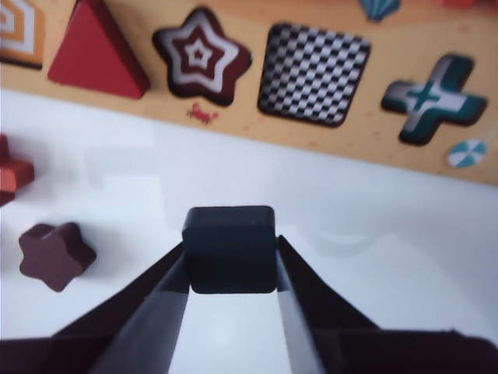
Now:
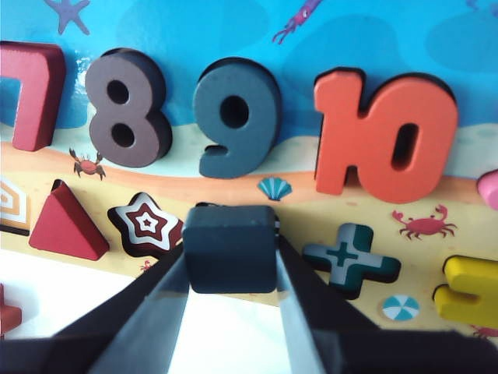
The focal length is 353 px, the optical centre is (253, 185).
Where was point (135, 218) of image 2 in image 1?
[183, 48]
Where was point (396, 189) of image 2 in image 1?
out of view
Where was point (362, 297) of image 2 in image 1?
[432, 142]
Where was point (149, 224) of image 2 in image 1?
[200, 56]
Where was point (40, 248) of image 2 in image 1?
[62, 81]
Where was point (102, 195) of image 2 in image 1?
[147, 11]
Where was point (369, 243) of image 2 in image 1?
[461, 81]
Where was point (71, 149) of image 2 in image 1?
out of view
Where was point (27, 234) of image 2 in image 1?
[39, 66]
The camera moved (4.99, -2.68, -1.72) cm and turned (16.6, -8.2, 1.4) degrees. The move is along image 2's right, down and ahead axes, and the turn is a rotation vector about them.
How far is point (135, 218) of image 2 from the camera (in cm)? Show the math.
Match in image 1: (183, 48)
Lens distortion: small
Without the rotation = (183, 48) rotated by (-16.6, 8.2, -1.4) degrees = (236, 159)
Shift in x = 236 - 135 = 101 px
Pixels from centre = 236 - 253 = -17 px
Depth = (focal length × move right - pixels from centre × move ahead) / shift = (353 × 4.99 - (-17) × (-1.72)) / 101 = (1761.47 - 29.24) / 101 = 1732.23 / 101 = 17.2 cm
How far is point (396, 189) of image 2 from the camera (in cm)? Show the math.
Match in image 1: out of view, so can't triangulate
Estimated depth ≈ 12.3 cm
